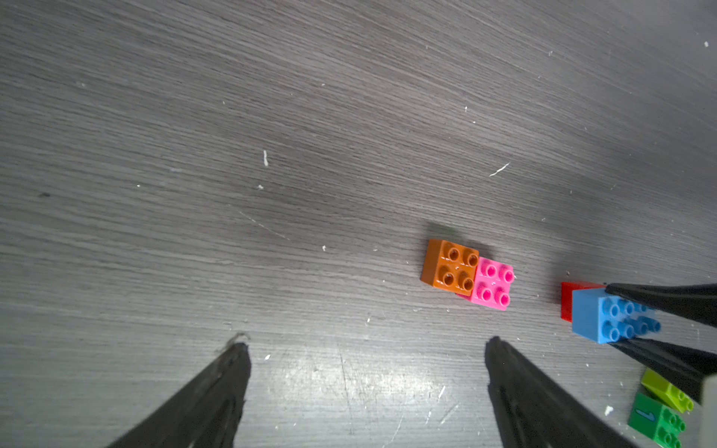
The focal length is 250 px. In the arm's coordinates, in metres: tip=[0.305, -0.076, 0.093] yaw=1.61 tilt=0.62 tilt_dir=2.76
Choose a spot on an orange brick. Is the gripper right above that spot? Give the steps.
Orange brick: pixel (452, 260)
Spot straight below the gripper: (332, 305)
Error right in the image ≈ 0.076 m
Error up in the image ≈ 0.029 m
Image right, in the arm's axes = (cos(yaw), sin(yaw)) = (cos(1.61), sin(1.61)) = (-0.039, 0.999)
Image up, in the arm's axes = (-sin(yaw), cos(yaw)) = (-0.999, -0.039)
Move = error right × image right + error up × image up = 0.076 × (-0.039, 0.999) + 0.029 × (-0.999, -0.039) = (-0.032, 0.075) m
Target = tip + move = (0.305, -0.076) + (-0.032, 0.075) = (0.273, -0.001) m
Distance to move = √((-0.032)² + 0.075²) = 0.082 m
Lined up (within 0.02 m)? 0.082 ≥ 0.02, so no
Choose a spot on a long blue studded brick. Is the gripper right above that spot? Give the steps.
Long blue studded brick: pixel (608, 318)
Spot straight below the gripper: (332, 305)
Error right in the image ≈ 0.193 m
Error up in the image ≈ -0.012 m
Image right, in the arm's axes = (cos(yaw), sin(yaw)) = (cos(1.61), sin(1.61)) = (-0.039, 0.999)
Image up, in the arm's axes = (-sin(yaw), cos(yaw)) = (-0.999, -0.039)
Move = error right × image right + error up × image up = 0.193 × (-0.039, 0.999) + (-0.012) × (-0.999, -0.039) = (0.004, 0.193) m
Target = tip + move = (0.305, -0.076) + (0.004, 0.193) = (0.309, 0.117) m
Distance to move = √(0.004² + 0.193²) = 0.193 m
Lined up (within 0.02 m)? 0.193 ≥ 0.02, so no
